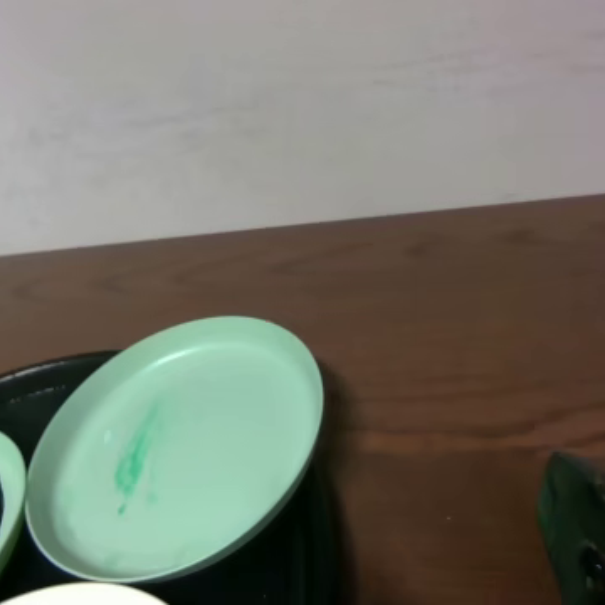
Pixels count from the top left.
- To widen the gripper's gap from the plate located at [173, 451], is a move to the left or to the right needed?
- right
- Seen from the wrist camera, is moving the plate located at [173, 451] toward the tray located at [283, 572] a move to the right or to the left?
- right
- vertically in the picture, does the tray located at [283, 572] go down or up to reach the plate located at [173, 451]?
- up
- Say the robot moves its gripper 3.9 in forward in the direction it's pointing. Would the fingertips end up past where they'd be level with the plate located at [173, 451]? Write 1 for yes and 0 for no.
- 0
